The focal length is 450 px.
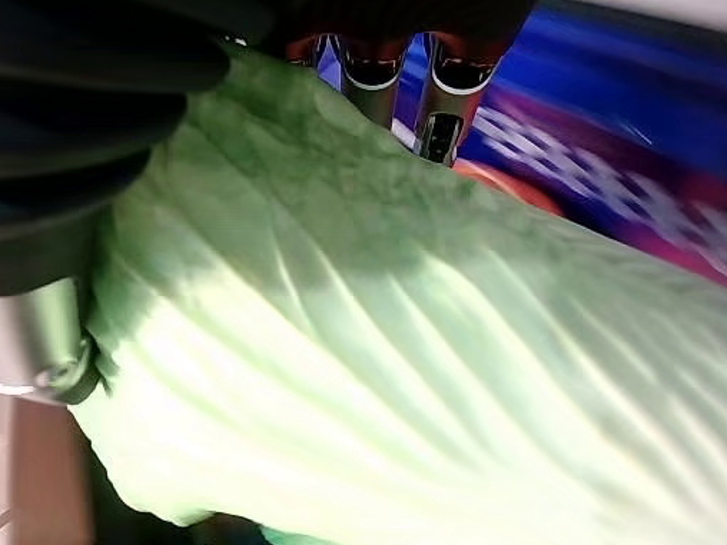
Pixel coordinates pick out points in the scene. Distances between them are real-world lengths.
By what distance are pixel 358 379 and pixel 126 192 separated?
0.050 meters

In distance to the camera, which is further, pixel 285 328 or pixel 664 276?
pixel 664 276

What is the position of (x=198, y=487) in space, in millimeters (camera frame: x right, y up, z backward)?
(-33, -43, -88)

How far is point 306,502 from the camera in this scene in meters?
0.088

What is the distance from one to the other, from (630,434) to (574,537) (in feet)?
0.072

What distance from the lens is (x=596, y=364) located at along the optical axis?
0.271ft

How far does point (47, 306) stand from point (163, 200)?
2.4cm

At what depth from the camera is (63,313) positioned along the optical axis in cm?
7.0

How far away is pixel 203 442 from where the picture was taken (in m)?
0.082

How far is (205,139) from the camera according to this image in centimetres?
7.7

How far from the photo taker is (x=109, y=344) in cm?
7.9

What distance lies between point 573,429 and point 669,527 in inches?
1.01

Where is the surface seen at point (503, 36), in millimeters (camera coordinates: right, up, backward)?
(26, 44, -91)

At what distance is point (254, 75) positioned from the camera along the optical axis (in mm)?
82

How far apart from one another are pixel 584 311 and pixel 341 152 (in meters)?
0.052

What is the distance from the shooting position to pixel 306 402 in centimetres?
7.8

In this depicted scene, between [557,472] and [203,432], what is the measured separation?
0.063 m

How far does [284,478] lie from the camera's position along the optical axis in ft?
0.281

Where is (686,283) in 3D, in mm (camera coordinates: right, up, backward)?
(63, -3, -95)
